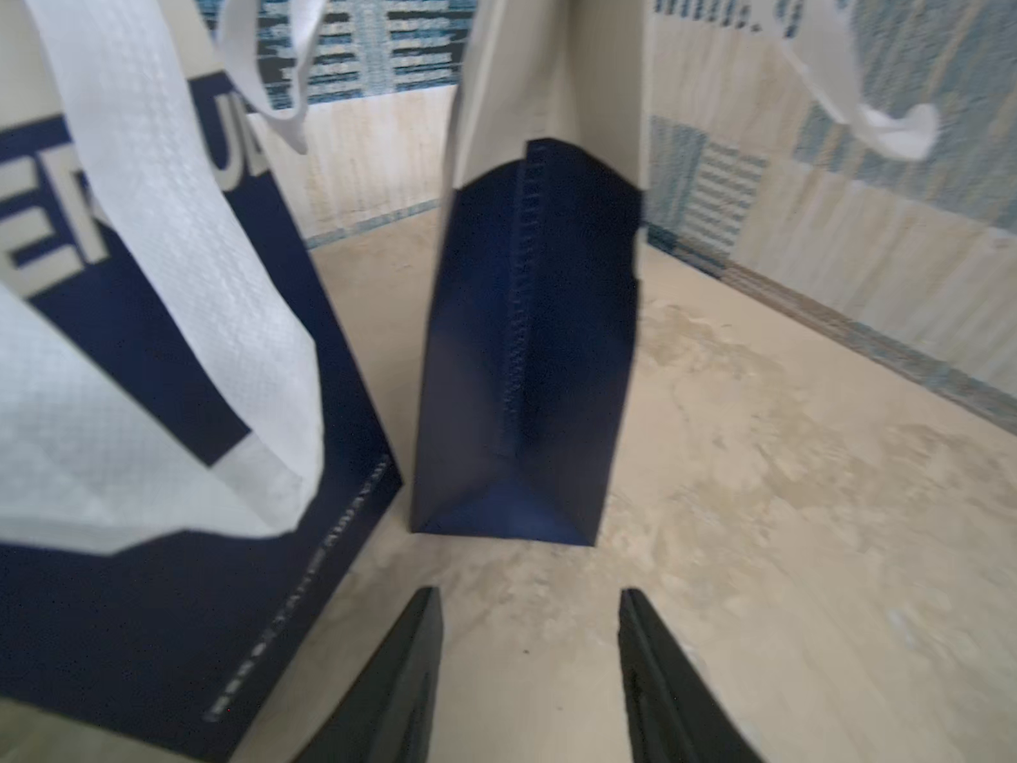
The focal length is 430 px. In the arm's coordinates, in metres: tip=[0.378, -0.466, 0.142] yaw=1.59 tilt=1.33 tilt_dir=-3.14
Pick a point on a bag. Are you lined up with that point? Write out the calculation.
Bag: pixel (531, 332)
Where the gripper would land, going straight down: (514, 741)
Error right in the picture ≈ -0.001 m
Error up in the picture ≈ 0.085 m
Picture right, in the arm's axes = (cos(yaw), sin(yaw)) = (cos(1.59), sin(1.59)) = (-0.019, 1.000)
Picture up, in the arm's axes = (-sin(yaw), cos(yaw)) = (-1.000, -0.019)
Move = error right * picture right + error up * picture up = -0.001 * (-0.019, 1.000) + 0.085 * (-1.000, -0.019) = (-0.085, -0.003) m
Target = tip + move = (0.378, -0.466) + (-0.085, -0.003) = (0.293, -0.469) m
Length of the move = sqrt((-0.085)^2 + (-0.003)^2) = 0.085 m
Lined up (within 0.02 m)? 0.085 >= 0.02, so no
